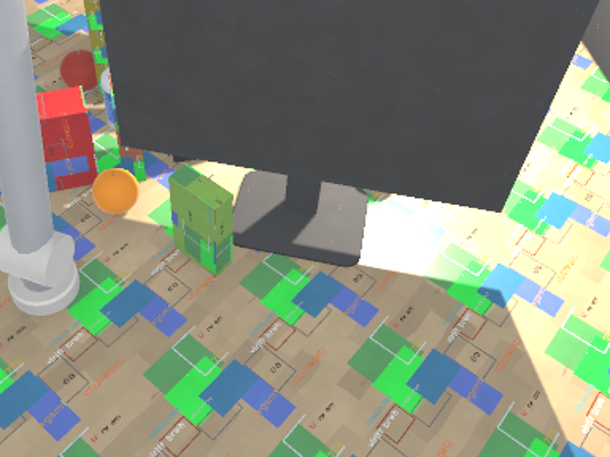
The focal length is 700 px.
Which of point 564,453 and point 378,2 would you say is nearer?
point 378,2

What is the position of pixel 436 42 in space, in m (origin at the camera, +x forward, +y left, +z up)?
(0.869, -0.162, 0.232)

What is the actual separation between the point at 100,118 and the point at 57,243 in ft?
1.366

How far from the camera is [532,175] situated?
129.1 centimetres

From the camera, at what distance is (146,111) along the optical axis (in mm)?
1038

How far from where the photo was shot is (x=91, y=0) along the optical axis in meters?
1.141

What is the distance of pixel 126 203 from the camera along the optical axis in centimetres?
111.2

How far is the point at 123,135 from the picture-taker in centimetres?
108.7

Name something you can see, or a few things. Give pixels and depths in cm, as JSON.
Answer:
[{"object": "monitor", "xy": [329, 80], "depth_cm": 93.9}, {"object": "box", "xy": [202, 219], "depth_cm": 100.0}]

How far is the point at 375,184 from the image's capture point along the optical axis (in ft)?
3.551

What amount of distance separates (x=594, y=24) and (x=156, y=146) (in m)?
0.975

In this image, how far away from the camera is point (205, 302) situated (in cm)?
105.9

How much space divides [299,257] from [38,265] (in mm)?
403

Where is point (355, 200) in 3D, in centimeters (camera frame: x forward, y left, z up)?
(120.1, -8.5, 4.8)

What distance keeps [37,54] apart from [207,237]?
669 millimetres

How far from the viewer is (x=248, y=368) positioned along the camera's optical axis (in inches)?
39.30
